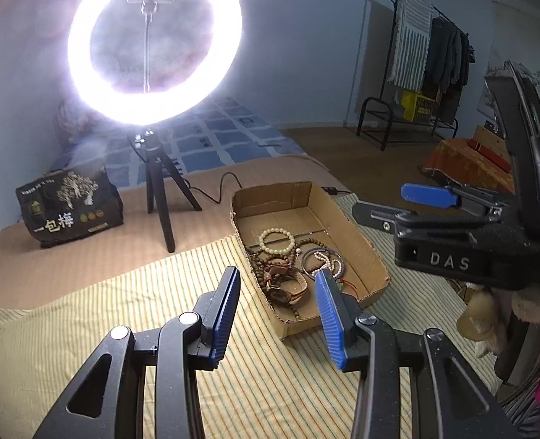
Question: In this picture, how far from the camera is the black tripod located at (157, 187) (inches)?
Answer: Approximately 13.9 inches.

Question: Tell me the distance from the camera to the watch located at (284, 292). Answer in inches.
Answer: Approximately 11.7 inches.

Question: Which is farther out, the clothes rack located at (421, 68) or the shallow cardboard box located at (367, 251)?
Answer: The clothes rack.

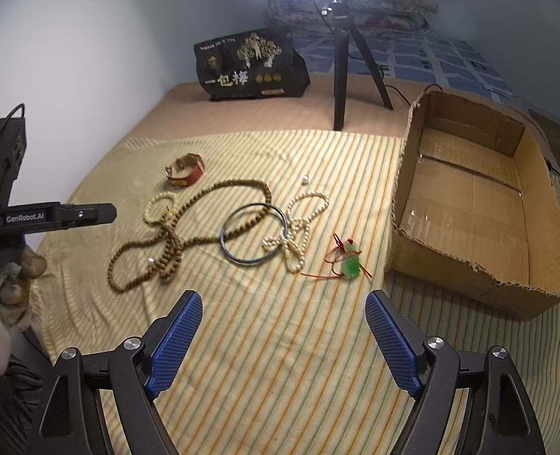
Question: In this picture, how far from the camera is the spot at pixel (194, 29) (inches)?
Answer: Approximately 23.3 inches.

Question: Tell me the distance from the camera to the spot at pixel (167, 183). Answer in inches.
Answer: Approximately 13.6 inches.

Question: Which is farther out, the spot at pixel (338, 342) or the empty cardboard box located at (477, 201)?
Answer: The empty cardboard box located at (477, 201).

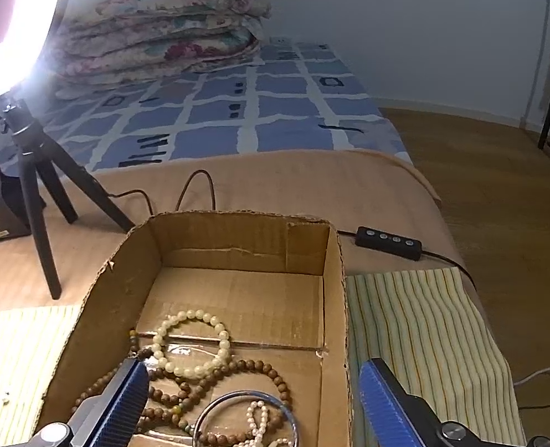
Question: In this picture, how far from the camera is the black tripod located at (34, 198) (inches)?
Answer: Approximately 10.8 inches.

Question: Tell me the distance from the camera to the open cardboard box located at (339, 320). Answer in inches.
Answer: Approximately 8.2 inches.

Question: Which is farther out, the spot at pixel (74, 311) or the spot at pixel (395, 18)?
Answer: The spot at pixel (395, 18).

